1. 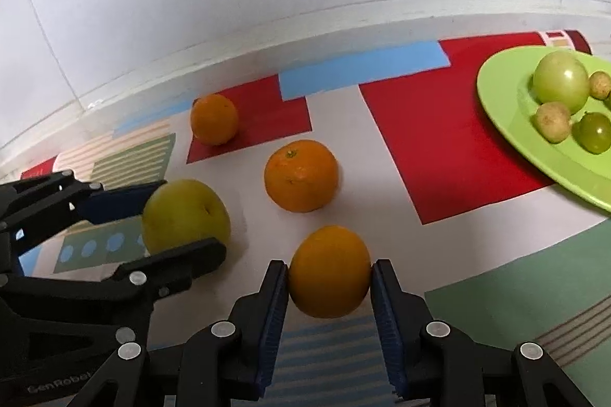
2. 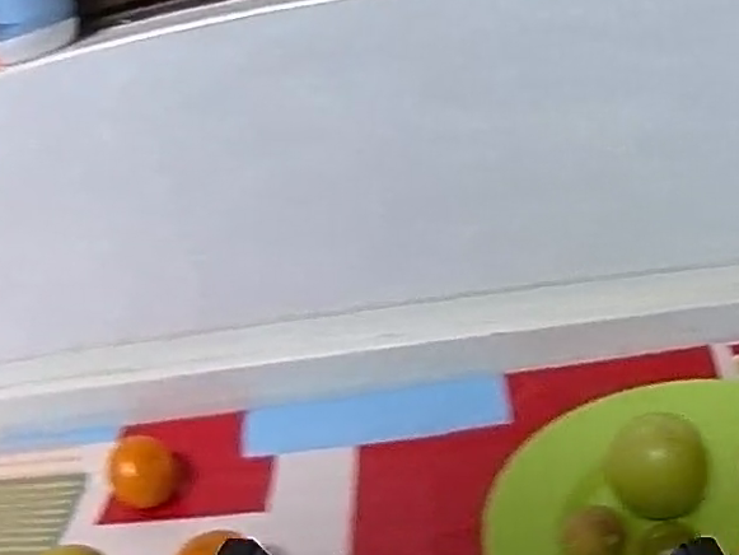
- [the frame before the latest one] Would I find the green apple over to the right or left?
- Left
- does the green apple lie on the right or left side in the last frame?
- Right
